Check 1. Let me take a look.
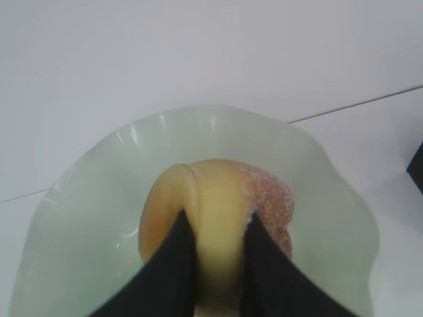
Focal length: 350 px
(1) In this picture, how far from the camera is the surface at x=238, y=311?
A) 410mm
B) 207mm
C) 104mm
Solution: C) 104mm
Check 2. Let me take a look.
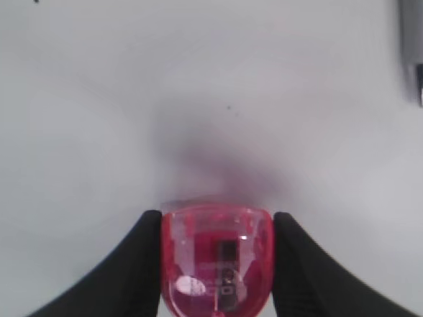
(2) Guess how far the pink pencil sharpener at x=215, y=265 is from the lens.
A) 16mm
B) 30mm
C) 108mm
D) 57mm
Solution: C) 108mm
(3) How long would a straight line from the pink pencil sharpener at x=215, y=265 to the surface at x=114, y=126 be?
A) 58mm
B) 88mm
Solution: A) 58mm
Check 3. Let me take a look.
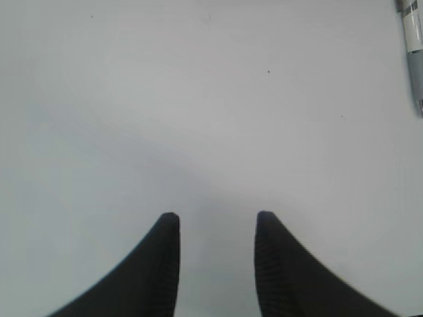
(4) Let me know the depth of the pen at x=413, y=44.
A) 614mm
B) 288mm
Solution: B) 288mm
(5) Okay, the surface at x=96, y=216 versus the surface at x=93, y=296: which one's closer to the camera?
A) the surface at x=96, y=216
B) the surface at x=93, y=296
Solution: B) the surface at x=93, y=296
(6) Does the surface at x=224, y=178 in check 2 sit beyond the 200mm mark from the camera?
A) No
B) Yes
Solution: A) No
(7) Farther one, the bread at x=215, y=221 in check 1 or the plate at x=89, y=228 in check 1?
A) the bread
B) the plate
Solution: B) the plate
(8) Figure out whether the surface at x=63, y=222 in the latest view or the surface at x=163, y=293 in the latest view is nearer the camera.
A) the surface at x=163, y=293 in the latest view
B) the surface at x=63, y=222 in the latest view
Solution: A) the surface at x=163, y=293 in the latest view
